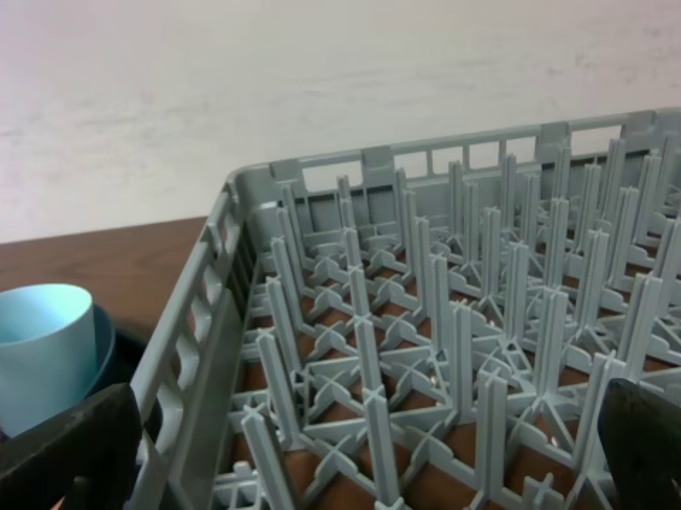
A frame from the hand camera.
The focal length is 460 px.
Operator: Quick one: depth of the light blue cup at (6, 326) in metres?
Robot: 0.300 m.
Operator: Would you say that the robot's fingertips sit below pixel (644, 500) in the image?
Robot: No.
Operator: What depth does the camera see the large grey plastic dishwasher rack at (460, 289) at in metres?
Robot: 0.409 m.
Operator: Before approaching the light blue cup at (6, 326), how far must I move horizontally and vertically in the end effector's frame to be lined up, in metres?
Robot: 0.238 m to the left, 0.098 m down.
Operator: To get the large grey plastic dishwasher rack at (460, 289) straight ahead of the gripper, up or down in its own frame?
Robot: Down.
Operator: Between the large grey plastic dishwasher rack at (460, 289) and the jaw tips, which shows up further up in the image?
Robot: The large grey plastic dishwasher rack at (460, 289).
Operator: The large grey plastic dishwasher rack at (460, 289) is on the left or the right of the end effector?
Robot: Right.
